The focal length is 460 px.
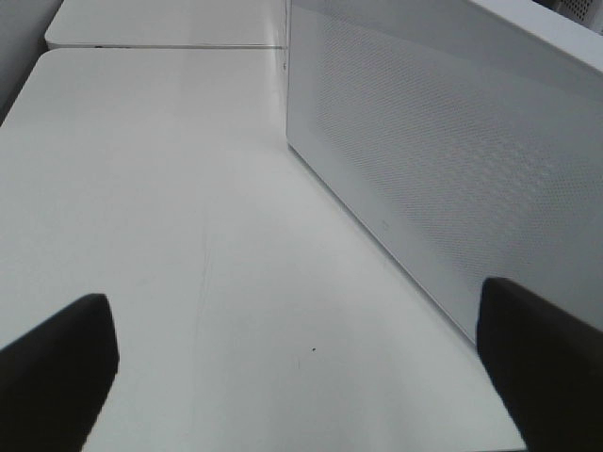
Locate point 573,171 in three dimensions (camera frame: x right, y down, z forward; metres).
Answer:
(0.150, -0.018, 0.257)

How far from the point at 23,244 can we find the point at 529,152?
0.433m

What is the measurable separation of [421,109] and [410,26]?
0.057m

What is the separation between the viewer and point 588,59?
9.06 inches

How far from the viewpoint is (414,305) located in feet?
1.354

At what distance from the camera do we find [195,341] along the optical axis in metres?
0.383

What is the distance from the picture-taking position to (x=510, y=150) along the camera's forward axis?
0.286m

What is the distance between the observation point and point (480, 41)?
0.275m

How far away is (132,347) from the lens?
377 millimetres

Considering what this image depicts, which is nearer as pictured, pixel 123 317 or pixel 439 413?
pixel 439 413

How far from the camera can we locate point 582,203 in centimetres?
25.9

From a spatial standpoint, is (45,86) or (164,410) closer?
(164,410)

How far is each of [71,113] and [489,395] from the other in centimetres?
54.3

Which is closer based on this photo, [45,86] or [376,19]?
[376,19]

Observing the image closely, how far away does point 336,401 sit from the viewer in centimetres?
35.5

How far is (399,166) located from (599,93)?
0.559ft

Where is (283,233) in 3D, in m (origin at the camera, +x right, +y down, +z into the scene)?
(-0.017, 0.028, 0.462)

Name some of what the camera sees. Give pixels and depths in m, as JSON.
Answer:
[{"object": "desk", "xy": [142, 188], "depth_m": 0.495}]
